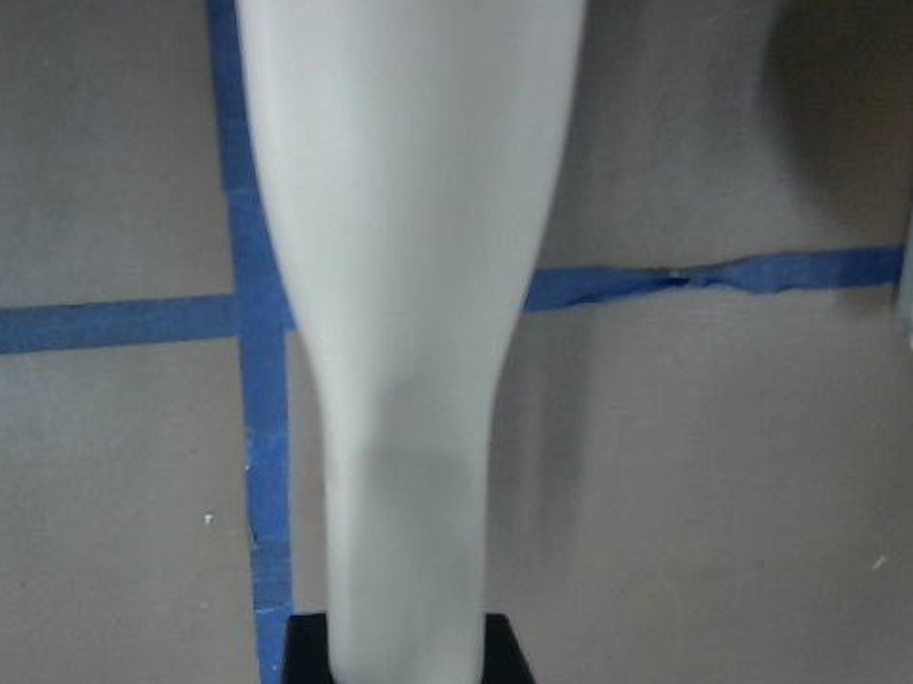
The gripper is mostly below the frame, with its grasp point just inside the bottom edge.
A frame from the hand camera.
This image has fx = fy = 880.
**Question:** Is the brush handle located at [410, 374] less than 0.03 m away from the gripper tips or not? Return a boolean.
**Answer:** false

